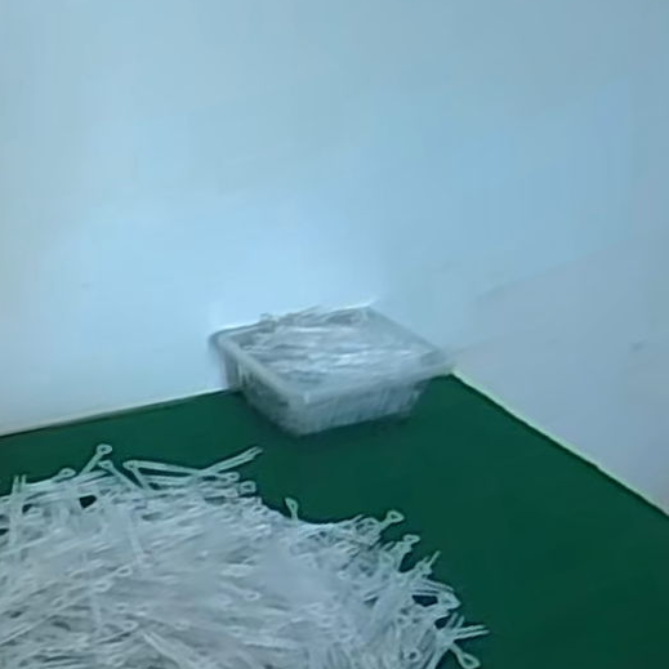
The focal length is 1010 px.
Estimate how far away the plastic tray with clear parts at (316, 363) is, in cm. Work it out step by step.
Opposite edges: (232, 388), (435, 346)
Real span ≈ 18.3 cm
Span in pixels = √((435 − 232)² + (388 − 346)²) = 207 px
Depth = focal length × real span / span in pixels = 1010 × 18.3 / 207 = 89.3 cm
